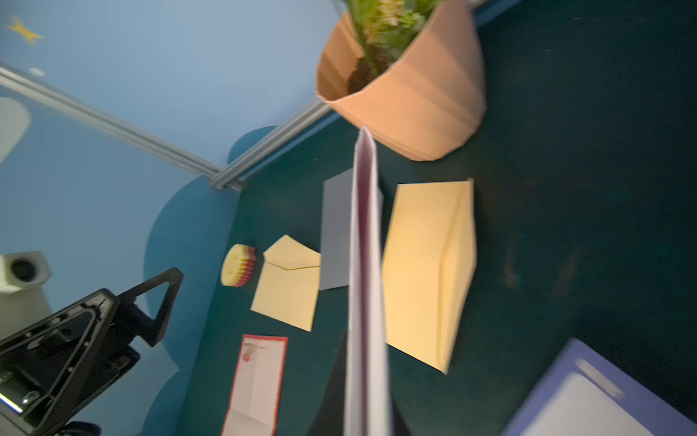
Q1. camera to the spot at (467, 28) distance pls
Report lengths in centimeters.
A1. Depth: 25.3 cm.

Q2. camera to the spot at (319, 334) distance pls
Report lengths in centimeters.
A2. Depth: 41.9 cm.

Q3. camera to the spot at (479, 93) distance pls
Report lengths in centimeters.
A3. Depth: 30.6 cm.

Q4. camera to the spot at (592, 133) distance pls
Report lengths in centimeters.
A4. Depth: 25.6 cm.

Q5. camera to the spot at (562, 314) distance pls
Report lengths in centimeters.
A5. Depth: 23.2 cm.

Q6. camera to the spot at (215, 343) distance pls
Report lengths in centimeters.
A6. Depth: 63.6 cm.

